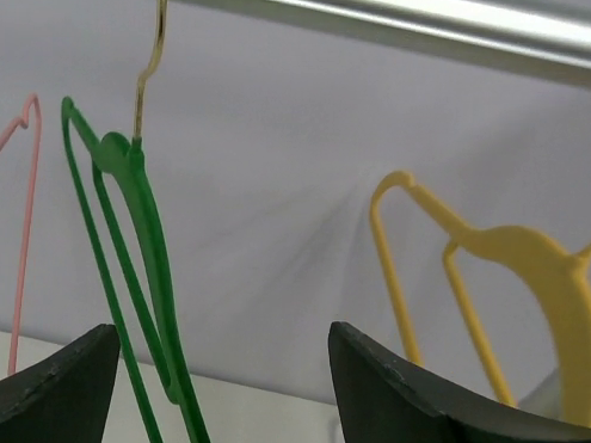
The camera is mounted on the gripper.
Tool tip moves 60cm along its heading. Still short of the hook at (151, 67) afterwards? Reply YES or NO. NO
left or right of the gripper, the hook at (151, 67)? left
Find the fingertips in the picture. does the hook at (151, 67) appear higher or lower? higher
